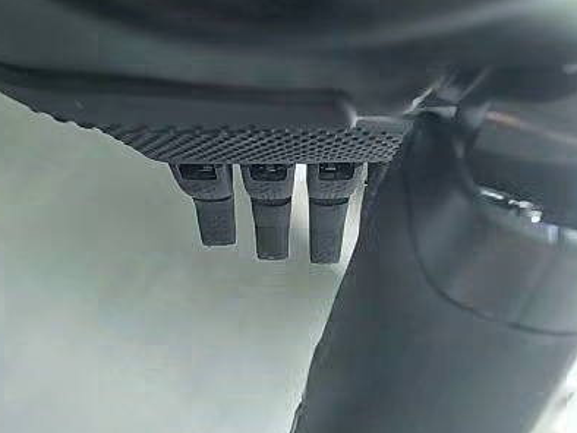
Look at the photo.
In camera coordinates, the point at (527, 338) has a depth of 6 cm.
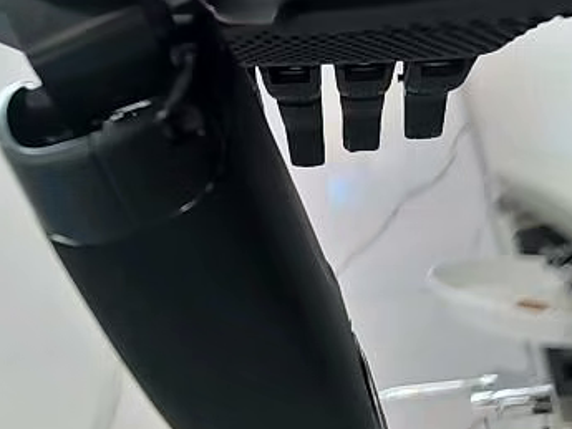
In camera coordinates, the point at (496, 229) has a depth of 73 cm.
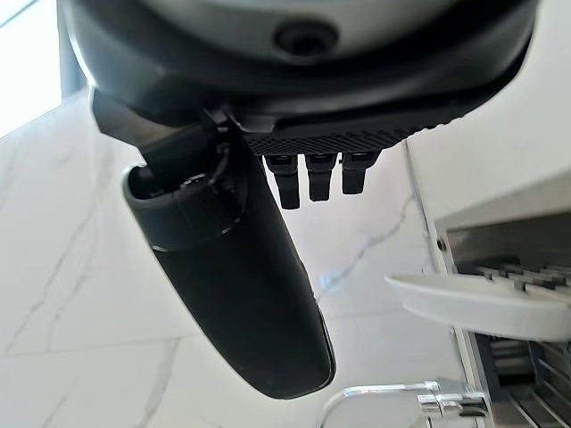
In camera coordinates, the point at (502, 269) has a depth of 28 cm.
